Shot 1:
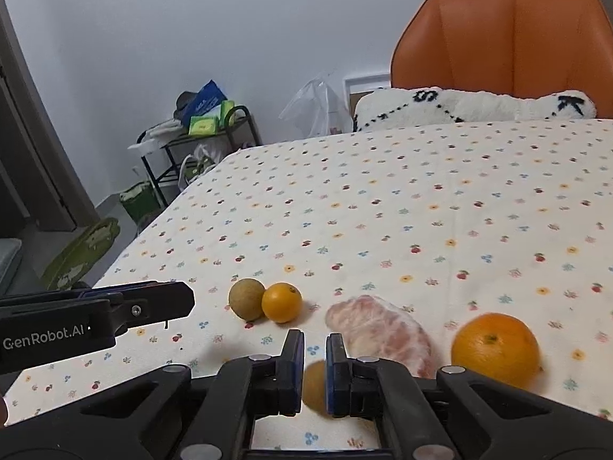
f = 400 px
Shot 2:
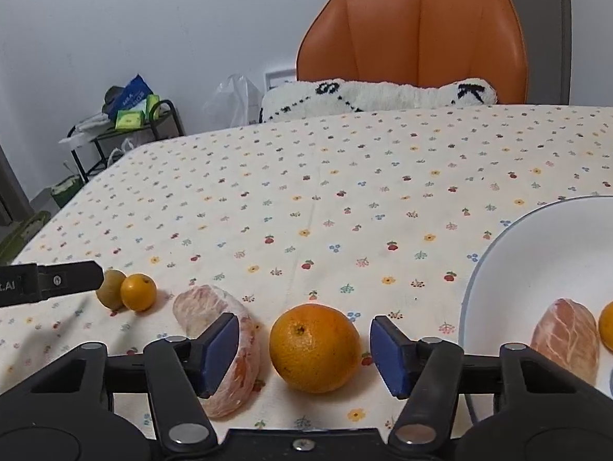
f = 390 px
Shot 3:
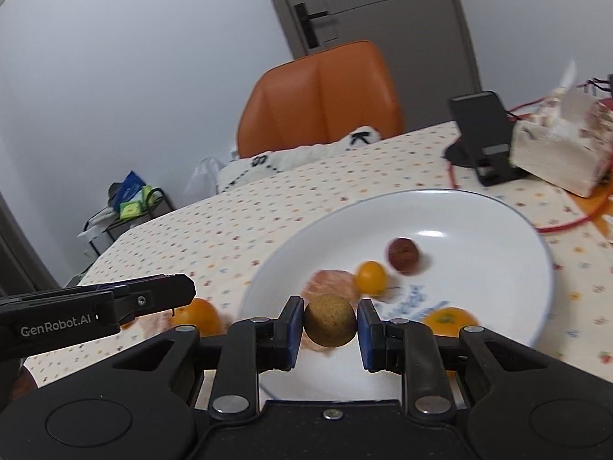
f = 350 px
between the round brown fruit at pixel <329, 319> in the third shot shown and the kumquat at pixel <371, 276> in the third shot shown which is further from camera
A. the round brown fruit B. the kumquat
B.
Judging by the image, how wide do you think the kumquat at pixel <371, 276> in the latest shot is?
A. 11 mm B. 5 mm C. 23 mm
C.
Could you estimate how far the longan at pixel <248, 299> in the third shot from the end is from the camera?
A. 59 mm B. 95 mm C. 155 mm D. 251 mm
D.
